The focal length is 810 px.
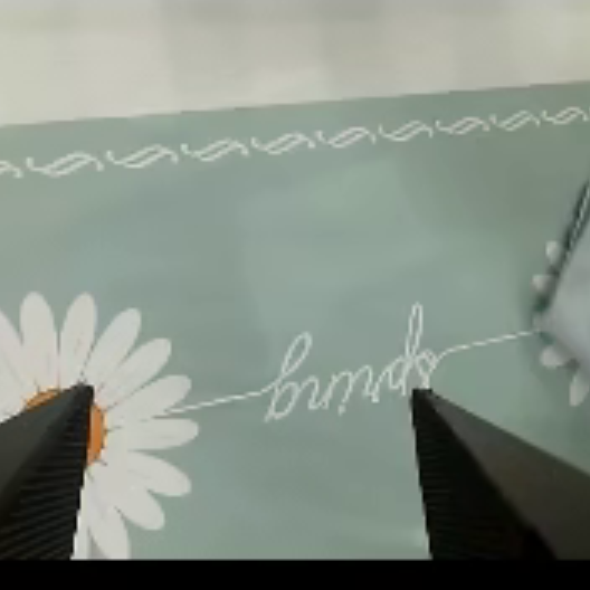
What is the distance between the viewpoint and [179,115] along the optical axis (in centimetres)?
36.9

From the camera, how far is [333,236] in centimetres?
39.7

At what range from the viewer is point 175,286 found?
36.3 centimetres

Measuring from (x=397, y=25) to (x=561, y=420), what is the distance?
0.755ft

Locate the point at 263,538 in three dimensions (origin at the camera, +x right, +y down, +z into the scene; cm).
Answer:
(-1.5, 11.2, 37.1)

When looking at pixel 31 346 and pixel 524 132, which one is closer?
pixel 31 346

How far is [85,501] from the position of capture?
338mm

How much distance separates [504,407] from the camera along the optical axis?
0.43m

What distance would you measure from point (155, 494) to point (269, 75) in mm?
203

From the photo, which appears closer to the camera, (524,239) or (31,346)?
(31,346)

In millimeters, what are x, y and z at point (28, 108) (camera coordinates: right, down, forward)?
(-115, -80, 342)

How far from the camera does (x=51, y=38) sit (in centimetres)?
34.7

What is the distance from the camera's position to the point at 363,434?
1.298 feet

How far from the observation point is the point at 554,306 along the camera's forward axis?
1.476ft

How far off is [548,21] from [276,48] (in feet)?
0.56

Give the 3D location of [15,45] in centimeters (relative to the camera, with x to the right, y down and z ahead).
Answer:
(-12.0, -10.8, 34.1)

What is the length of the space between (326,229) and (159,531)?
0.530ft

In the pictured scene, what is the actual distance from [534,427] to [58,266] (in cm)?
26.3

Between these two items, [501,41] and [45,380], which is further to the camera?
[501,41]

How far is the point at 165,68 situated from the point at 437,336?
0.19 metres

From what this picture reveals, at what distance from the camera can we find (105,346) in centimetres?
34.8
